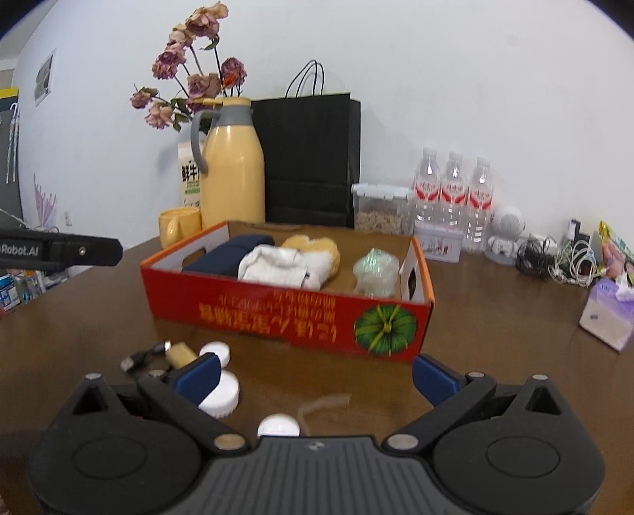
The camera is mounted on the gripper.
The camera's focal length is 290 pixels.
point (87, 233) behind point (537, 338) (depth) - 86.2 cm
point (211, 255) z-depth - 33.5 cm
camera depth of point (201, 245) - 43.4 cm
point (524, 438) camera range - 4.8 cm
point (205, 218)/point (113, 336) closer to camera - point (113, 336)
